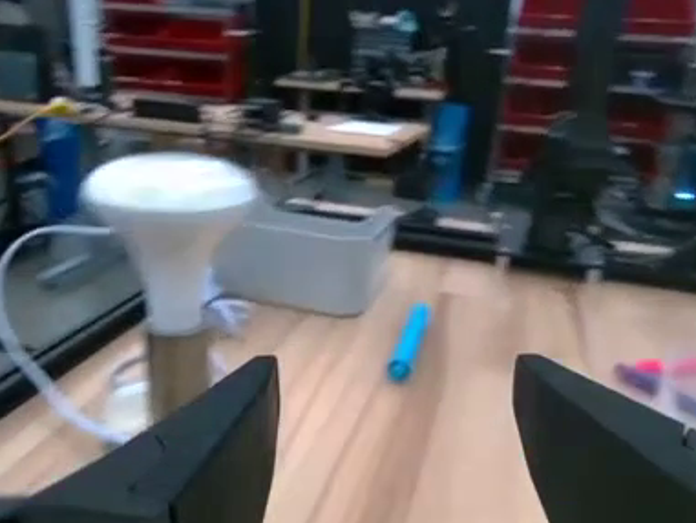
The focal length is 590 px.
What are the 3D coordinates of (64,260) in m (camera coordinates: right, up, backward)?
(-1.448, 0.003, -3.018)

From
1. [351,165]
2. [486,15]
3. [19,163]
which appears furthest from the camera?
[486,15]

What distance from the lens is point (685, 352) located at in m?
0.552

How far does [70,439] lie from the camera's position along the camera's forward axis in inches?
14.83

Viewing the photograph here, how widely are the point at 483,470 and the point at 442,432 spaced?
4.5 centimetres

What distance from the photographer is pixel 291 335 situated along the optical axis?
0.530m

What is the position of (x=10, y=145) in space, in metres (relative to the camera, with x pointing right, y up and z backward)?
(-1.662, 0.569, -2.913)

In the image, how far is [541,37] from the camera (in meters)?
4.458

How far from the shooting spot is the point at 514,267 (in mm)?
743

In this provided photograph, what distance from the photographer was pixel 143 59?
5280mm

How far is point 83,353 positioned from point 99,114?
209.9 cm

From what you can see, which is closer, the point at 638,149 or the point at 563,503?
the point at 563,503

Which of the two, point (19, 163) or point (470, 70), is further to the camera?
point (470, 70)

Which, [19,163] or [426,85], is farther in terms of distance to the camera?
[426,85]

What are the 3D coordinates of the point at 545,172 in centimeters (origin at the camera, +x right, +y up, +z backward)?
(23.5, 10.5, -70.7)

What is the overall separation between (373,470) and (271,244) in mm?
261

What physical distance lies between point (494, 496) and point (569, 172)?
44.4 cm

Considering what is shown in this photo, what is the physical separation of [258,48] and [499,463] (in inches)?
207.91

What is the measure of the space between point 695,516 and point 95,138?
10.529ft

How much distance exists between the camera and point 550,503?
91mm

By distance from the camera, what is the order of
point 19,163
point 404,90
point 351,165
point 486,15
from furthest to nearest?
point 486,15
point 404,90
point 19,163
point 351,165

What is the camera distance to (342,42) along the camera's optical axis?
5109mm

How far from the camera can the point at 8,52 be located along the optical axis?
8.251ft
